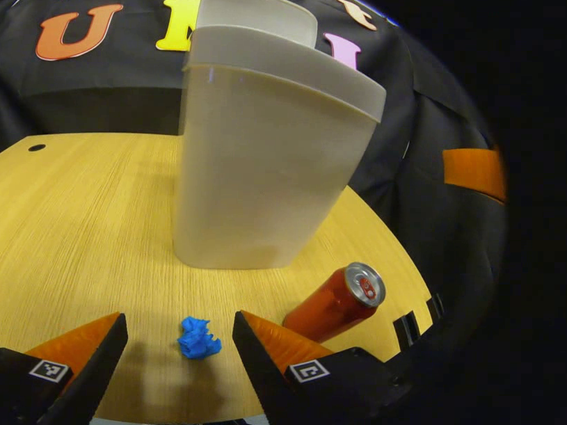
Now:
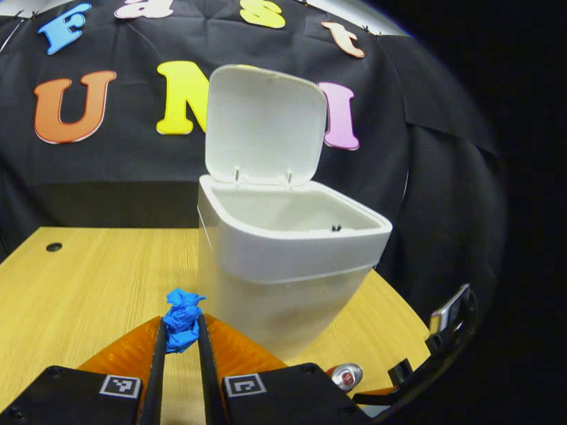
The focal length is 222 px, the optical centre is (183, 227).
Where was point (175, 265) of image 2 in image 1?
[158, 159]
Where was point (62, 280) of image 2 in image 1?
[35, 172]
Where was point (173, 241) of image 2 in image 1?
[160, 146]
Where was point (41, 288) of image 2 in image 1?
[12, 179]
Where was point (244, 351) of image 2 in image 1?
on the gripper
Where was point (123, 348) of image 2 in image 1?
on the gripper
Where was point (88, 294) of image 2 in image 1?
[57, 179]
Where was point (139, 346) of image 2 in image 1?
on the gripper
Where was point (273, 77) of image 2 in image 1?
moved
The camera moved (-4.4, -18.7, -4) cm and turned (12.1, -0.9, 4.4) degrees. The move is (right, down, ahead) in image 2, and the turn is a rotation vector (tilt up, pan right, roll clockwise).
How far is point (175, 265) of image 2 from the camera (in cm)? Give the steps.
Match in image 1: (158, 159)
Lens distortion: too large to triangulate
Estimated depth ≈ 60.6 cm
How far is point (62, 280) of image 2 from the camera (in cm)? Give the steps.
Match in image 1: (35, 172)
Lens distortion: too large to triangulate
Estimated depth ≈ 50.6 cm
